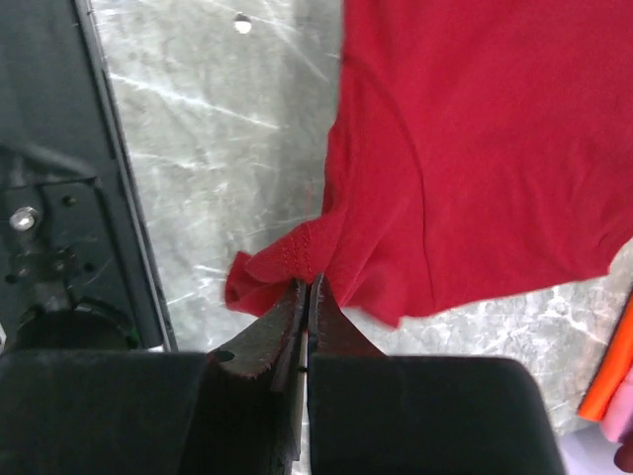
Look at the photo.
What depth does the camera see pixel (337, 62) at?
approximately 227 mm
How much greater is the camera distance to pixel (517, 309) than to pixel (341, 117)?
approximately 103 mm
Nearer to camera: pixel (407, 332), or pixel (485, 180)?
pixel (485, 180)
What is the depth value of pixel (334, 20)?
approximately 218 mm
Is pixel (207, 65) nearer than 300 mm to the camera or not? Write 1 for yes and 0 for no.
1
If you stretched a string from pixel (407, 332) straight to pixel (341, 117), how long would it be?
approximately 182 mm
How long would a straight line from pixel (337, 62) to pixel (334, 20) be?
approximately 22 mm
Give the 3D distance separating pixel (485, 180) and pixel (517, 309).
approximately 136 mm
